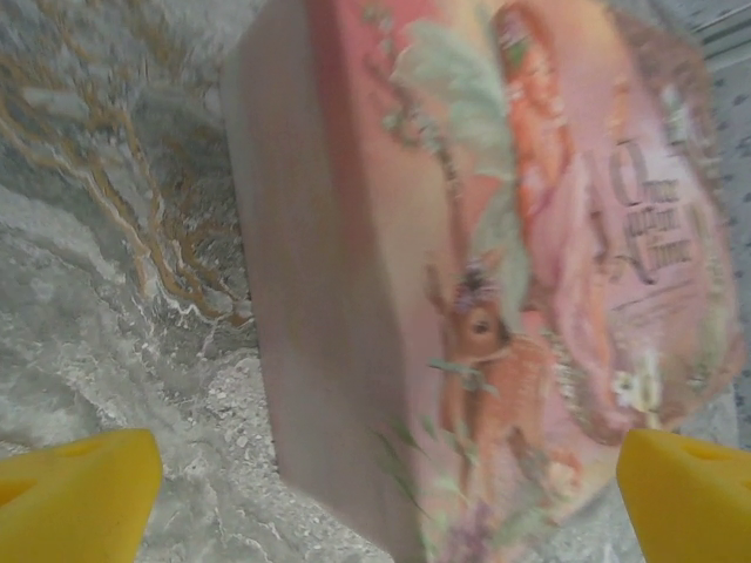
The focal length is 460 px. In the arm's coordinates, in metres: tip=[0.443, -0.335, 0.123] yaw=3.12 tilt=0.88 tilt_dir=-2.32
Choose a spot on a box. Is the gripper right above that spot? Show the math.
Box: at (481, 205)
Where the gripper would land: (226, 413)
Offset right in the image ≈ 0.035 m
Offset up in the image ≈ 0.060 m
Image right, in the arm's axes = (cos(yaw), sin(yaw)) = (cos(3.12), sin(3.12)) = (-1.000, 0.022)
Image up, in the arm's axes = (-sin(yaw), cos(yaw)) = (-0.022, -1.000)
Move = offset right * image right + offset up * image up = 0.035 * (-1.000, 0.022) + 0.060 * (-0.022, -1.000) = (-0.036, -0.059) m
Goal = tip + move = (0.443, -0.335) + (-0.036, -0.059) = (0.407, -0.394) m
Length of the move = sqrt((-0.036)^2 + (-0.059)^2) = 0.069 m
Lined up (within 0.02 m)? 0.069 >= 0.02, so no
